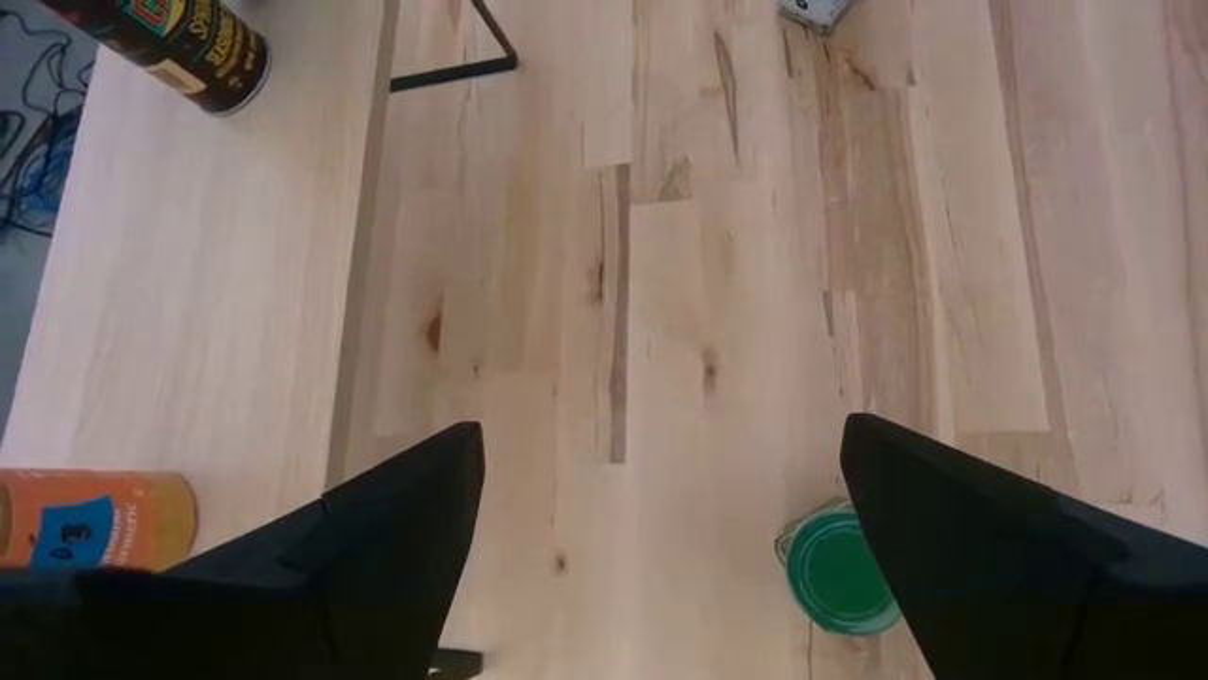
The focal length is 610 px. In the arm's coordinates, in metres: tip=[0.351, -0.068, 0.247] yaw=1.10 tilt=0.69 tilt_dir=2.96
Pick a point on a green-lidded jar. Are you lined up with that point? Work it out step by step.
Green-lidded jar: pixel (842, 571)
Where the gripper would land if lowered straight down: (734, 513)
Error right in the image ≈ 0.042 m
Error up in the image ≈ -0.026 m
Image right, in the arm's axes = (cos(yaw), sin(yaw)) = (cos(1.10), sin(1.10)) = (0.454, 0.891)
Image up, in the arm's axes = (-sin(yaw), cos(yaw)) = (-0.891, 0.454)
Move = error right × image right + error up × image up = 0.042 × (0.454, 0.891) + (-0.026) × (-0.891, 0.454) = (0.042, 0.026) m
Target = tip + move = (0.351, -0.068) + (0.042, 0.026) = (0.393, -0.042) m
Distance to move = √(0.042² + 0.026²) = 0.049 m
Lined up (within 0.02 m)? 0.049 ≥ 0.02, so no
